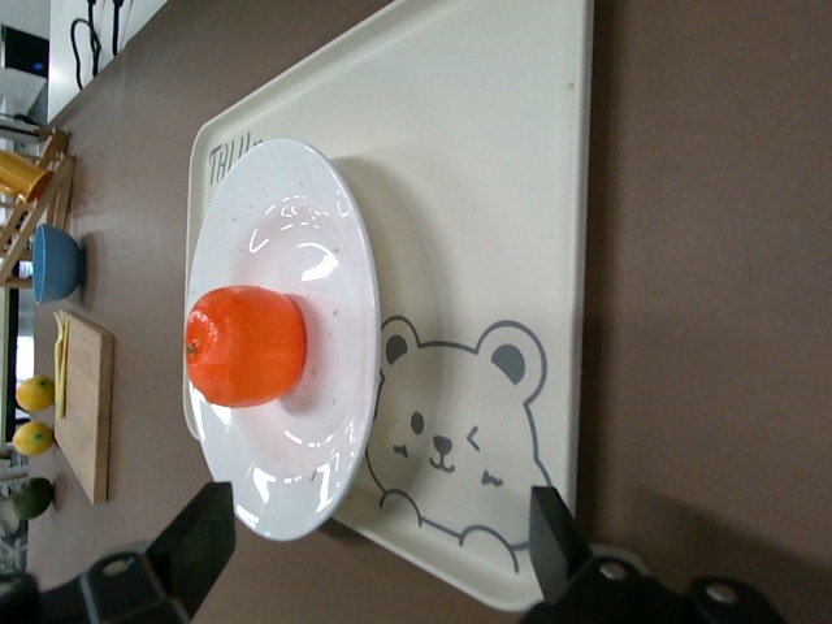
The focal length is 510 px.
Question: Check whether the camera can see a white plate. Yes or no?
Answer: yes

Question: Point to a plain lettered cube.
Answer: The camera can't see the plain lettered cube from here.

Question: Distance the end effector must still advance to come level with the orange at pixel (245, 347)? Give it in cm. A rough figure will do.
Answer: 12 cm.

